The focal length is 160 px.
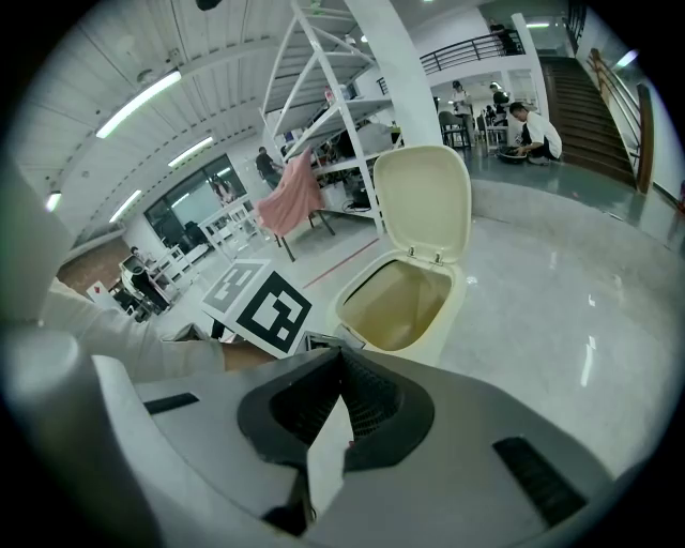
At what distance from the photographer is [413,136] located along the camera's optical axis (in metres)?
0.93

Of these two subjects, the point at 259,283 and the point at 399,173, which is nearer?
the point at 259,283

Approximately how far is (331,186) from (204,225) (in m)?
1.62

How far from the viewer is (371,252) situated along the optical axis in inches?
44.51

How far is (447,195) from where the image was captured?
21.9 centimetres

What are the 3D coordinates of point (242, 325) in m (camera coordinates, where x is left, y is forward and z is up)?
(0.072, 0.100, -0.039)

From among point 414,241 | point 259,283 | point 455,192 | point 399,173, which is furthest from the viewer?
point 414,241

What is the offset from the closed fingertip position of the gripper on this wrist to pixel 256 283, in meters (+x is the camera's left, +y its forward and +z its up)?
(0.060, 0.008, 0.043)

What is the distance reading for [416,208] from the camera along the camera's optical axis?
0.29 metres

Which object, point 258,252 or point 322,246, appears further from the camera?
point 258,252

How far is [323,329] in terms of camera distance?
761mm

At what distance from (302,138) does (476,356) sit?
2.05 m

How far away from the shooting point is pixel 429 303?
435mm

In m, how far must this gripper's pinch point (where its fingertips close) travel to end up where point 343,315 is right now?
0.25

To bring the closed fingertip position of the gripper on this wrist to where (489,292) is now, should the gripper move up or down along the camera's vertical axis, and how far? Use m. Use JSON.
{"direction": "down", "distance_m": 0.047}

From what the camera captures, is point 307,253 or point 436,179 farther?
point 307,253

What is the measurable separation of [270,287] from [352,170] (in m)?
2.31

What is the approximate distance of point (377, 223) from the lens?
4.099 feet

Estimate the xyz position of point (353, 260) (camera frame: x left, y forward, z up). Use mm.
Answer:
(-69, 1125, 70)

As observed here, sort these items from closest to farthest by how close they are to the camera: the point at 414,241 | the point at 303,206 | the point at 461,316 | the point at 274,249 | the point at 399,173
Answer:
1. the point at 399,173
2. the point at 414,241
3. the point at 461,316
4. the point at 303,206
5. the point at 274,249

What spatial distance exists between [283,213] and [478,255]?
1.44 meters

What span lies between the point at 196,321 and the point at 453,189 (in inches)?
82.58

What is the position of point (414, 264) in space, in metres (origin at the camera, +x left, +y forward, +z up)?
(-0.166, 0.361, 0.014)

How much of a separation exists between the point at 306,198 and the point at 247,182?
13.459 feet

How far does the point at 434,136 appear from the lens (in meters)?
0.89

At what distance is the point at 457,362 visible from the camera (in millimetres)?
462

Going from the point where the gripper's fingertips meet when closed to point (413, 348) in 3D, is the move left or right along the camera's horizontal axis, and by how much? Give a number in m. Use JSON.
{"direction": "right", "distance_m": 0.110}
